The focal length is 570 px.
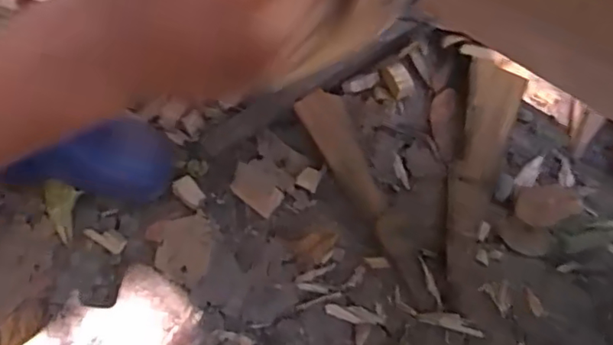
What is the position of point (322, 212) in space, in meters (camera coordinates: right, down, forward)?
(0.022, 0.053, 0.751)

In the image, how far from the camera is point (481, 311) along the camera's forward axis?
2.285ft

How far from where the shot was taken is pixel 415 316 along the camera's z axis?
0.70 meters

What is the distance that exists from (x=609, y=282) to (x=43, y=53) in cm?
69.3

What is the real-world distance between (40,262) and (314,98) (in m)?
0.41

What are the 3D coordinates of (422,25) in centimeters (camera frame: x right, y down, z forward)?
(16.4, -20.8, 81.3)

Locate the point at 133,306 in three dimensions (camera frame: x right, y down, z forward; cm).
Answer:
(-21.3, 16.5, 70.7)

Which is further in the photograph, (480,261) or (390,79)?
(390,79)

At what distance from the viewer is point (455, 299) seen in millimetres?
700

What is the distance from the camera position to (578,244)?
2.355 ft

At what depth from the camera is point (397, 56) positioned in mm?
795

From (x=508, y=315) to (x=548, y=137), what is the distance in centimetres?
25.1

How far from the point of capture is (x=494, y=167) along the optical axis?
0.74m

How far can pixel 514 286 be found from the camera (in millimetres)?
710

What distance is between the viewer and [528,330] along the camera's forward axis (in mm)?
687

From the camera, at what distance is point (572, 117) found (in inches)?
30.73

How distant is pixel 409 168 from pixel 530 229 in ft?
0.56

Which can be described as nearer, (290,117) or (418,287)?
(418,287)

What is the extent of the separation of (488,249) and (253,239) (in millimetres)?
298

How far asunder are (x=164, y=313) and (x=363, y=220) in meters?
0.27
